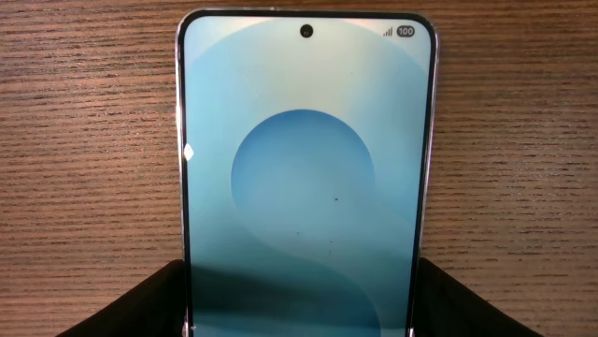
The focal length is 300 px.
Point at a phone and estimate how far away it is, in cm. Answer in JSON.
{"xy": [306, 83], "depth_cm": 8.2}
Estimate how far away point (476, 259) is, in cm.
10.1
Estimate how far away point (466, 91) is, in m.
0.09
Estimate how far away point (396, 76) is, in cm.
8.2
